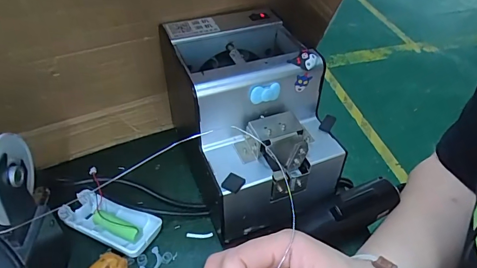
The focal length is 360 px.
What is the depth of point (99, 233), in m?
0.34
